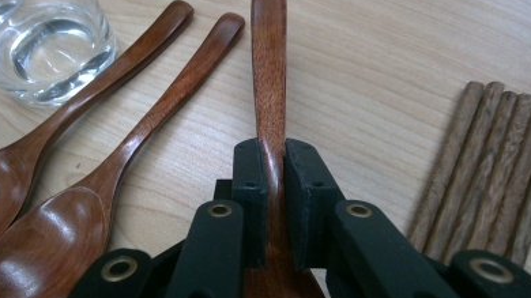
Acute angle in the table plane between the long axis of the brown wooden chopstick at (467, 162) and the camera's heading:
28 degrees
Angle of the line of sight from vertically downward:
23 degrees
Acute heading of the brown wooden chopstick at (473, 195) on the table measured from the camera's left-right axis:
58 degrees
